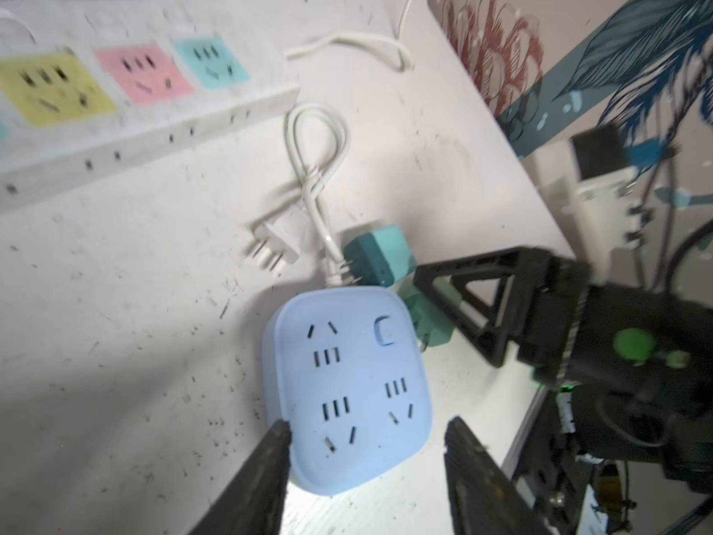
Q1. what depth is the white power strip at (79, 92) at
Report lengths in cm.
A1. approx. 14.7 cm

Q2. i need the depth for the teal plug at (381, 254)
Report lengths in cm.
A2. approx. 21.9 cm

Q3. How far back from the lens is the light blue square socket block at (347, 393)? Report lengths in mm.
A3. approx. 166 mm

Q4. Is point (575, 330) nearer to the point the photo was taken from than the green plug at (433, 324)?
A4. yes

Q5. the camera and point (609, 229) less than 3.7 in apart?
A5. no

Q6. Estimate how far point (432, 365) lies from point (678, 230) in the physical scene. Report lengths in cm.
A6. approx. 45.7 cm

